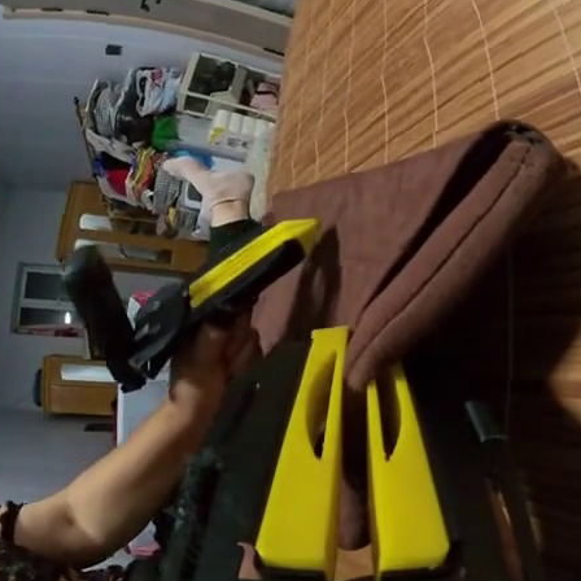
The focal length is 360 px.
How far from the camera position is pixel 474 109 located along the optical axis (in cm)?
21.6

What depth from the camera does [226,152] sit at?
8.819ft

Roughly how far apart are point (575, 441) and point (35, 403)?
5604mm

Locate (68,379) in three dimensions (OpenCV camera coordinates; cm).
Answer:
(-285.1, 99.7, 409.7)

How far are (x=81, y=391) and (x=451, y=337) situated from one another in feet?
16.202

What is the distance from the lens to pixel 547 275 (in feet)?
0.505

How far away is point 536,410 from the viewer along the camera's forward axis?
148mm

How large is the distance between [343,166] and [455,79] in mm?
168

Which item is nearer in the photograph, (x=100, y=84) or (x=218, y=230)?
(x=218, y=230)

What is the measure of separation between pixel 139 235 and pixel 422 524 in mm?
4807

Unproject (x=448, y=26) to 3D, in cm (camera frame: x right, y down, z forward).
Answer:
(12.0, -23.1, 24.8)

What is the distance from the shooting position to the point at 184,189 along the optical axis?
2658mm

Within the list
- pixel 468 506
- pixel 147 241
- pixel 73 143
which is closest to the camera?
pixel 468 506

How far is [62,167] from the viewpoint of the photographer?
408.4 cm

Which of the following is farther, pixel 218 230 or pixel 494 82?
pixel 218 230

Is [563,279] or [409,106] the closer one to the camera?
[563,279]

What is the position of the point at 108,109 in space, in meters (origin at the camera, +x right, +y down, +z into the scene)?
(-1.425, -1.397, 2.492)

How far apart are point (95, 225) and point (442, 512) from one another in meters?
5.092

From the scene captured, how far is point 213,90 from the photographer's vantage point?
7.909 ft

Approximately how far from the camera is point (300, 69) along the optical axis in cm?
59.2

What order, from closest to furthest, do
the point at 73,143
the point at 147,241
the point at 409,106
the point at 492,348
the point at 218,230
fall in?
the point at 492,348, the point at 409,106, the point at 218,230, the point at 73,143, the point at 147,241

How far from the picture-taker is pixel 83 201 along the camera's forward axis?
4.357m

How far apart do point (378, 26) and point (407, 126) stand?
18.7 cm
